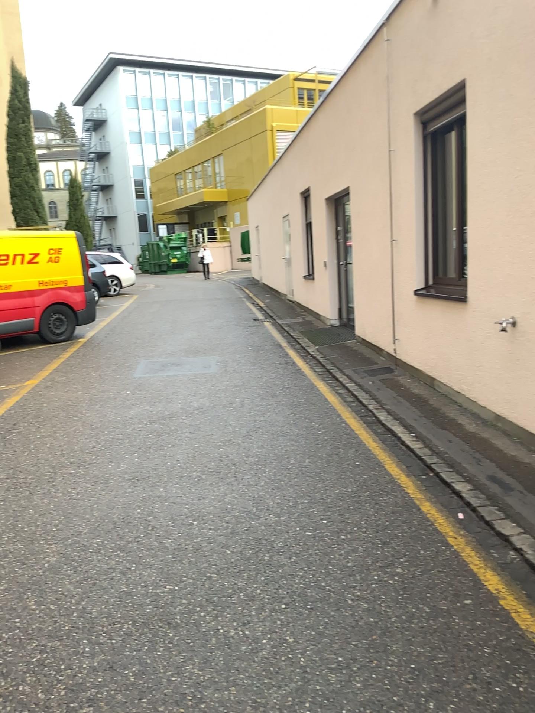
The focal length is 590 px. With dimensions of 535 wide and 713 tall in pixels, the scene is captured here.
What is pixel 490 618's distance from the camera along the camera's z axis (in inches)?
95.5

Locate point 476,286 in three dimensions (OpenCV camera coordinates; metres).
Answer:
(1.67, -0.49, 4.69)

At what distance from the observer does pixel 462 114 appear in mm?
4785

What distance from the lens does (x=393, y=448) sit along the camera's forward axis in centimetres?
436

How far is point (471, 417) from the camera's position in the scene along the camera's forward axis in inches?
190

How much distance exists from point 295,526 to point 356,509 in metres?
0.41

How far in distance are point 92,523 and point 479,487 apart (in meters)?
2.31

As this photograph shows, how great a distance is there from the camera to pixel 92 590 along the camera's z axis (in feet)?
8.91

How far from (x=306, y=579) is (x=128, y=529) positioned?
3.60 feet

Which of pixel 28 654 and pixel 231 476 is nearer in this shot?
pixel 28 654

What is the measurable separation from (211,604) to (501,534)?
5.03ft

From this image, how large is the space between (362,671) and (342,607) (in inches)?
15.1

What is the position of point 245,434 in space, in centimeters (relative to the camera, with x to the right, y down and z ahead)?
(-17, 69, 477)

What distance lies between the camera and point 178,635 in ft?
7.84

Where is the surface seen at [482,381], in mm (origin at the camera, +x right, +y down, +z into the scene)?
(1729, 264, 4746)

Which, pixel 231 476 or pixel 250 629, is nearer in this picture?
pixel 250 629

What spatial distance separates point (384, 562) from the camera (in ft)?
9.43

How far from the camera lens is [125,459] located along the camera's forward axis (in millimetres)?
4332

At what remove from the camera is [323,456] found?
4.27m

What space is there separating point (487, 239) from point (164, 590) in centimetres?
337
